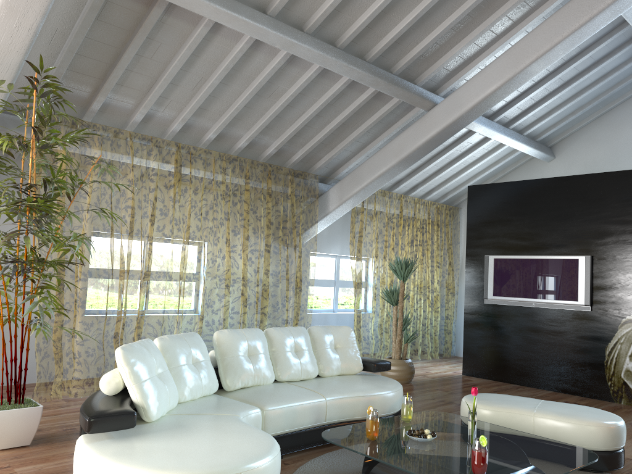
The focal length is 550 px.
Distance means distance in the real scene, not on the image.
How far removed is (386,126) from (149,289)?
5.85 m

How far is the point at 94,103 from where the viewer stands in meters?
5.05

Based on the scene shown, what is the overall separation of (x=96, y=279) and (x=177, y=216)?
2115mm

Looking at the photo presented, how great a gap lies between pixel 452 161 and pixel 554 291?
8.32 ft

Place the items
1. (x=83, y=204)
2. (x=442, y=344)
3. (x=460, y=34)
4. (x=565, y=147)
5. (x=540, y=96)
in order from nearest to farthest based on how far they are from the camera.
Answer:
1. (x=460, y=34)
2. (x=540, y=96)
3. (x=565, y=147)
4. (x=83, y=204)
5. (x=442, y=344)

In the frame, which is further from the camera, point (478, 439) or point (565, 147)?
point (565, 147)

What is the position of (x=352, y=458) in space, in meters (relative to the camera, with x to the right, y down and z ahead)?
(0.25, 1.48, 3.67)

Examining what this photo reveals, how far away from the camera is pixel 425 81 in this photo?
6122 mm

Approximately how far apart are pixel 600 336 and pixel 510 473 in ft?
13.9

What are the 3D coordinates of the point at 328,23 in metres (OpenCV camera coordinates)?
(0.11, -1.96, 5.02)

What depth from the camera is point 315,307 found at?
28.0 feet

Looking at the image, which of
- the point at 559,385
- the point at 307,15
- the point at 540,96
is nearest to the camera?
the point at 307,15

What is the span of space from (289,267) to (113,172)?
406 cm

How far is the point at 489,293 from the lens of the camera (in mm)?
7203

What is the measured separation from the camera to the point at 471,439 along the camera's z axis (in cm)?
312

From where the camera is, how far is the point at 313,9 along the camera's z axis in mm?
4830

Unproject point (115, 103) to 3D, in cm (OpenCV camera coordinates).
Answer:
(-192, -127, 522)

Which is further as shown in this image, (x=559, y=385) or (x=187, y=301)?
(x=187, y=301)

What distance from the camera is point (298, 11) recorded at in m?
4.80

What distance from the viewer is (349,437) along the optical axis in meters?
3.13

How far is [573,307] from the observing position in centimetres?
644

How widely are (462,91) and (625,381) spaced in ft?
12.0

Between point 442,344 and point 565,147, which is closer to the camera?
point 565,147
